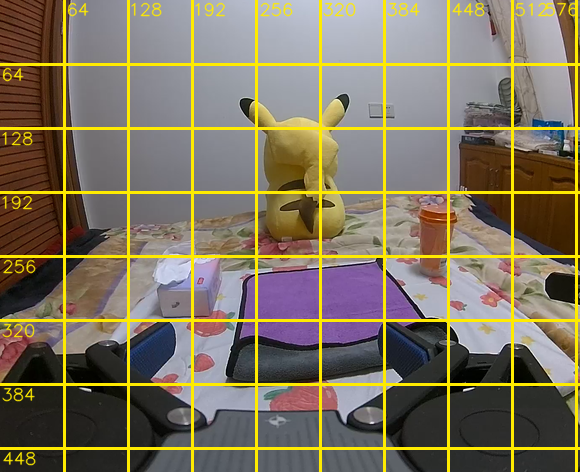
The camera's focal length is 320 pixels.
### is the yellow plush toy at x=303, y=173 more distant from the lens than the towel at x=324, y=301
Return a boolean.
True

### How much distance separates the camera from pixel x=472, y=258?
697 mm

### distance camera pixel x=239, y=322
481 mm

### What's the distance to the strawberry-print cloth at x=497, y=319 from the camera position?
425 mm

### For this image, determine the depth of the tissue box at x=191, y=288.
495 mm

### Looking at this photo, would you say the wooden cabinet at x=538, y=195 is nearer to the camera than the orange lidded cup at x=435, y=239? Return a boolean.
False

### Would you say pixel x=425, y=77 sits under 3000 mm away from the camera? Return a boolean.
True

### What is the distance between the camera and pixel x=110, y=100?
1600 mm

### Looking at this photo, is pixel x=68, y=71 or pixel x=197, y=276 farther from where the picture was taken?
Pixel x=68, y=71

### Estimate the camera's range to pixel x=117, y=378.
69 mm

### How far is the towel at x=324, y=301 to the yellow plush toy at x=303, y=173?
440 mm

